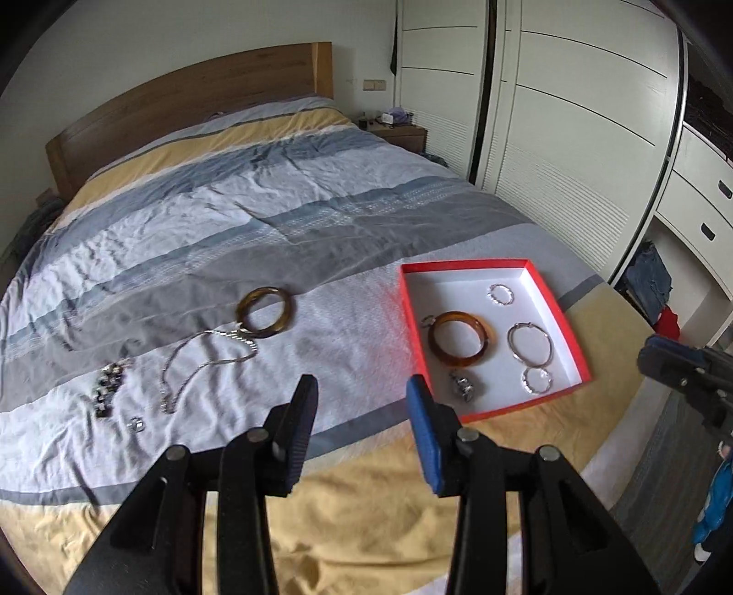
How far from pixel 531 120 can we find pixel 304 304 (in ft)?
4.126

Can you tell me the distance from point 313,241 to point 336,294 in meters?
0.133

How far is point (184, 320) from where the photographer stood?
0.340 m

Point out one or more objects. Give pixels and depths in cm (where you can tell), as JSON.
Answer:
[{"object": "silver chain", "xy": [206, 362]}, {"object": "large silver hoop", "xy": [532, 343]}, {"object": "dark brown bangle", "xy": [266, 311]}, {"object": "small ring", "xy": [136, 424]}, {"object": "red box", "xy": [552, 305], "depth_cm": 31.9}, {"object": "nightstand", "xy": [399, 133], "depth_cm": 144.0}]

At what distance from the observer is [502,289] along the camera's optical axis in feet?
1.238

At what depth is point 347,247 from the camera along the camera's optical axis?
1.430 feet

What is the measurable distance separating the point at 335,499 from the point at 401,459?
7.1cm

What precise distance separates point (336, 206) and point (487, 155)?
1122 mm

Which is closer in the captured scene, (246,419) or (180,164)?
(246,419)

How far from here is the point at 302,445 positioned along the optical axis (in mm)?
85

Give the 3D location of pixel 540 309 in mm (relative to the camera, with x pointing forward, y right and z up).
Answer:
(346, 254, -2)

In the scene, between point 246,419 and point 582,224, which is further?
point 582,224

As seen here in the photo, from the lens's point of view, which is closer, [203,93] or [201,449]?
[201,449]

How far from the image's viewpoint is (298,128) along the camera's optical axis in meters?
1.059

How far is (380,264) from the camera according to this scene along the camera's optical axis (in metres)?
0.406

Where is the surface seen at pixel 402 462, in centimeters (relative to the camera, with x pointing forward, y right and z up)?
(23.2, 3.6, -14.4)

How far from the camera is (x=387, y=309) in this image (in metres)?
0.351

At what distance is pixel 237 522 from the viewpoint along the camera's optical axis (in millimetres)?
43
